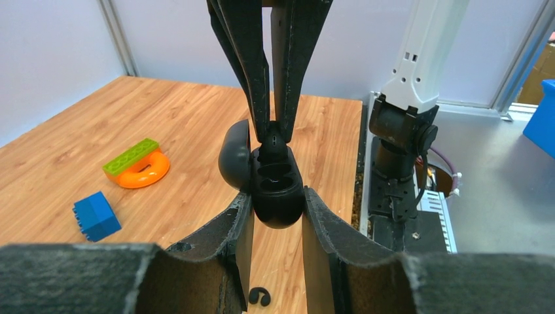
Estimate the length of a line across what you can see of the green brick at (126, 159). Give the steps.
Physical size ≈ 9.3 cm
Opposite edges: (107, 172), (154, 141)
Size in the image = √((154 − 107)² + (172 − 141)²) = 56 px
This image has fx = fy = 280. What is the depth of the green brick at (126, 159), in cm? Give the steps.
Distance = focal length × physical size ÷ size in the image = 280 × 9.3 ÷ 56 = 46.5 cm
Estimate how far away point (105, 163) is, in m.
0.528
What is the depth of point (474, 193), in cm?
45.9
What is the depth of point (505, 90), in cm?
63.1
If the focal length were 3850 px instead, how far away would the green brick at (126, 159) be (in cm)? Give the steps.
Distance = focal length × physical size ÷ size in the image = 3850 × 9.3 ÷ 56 = 639.4 cm
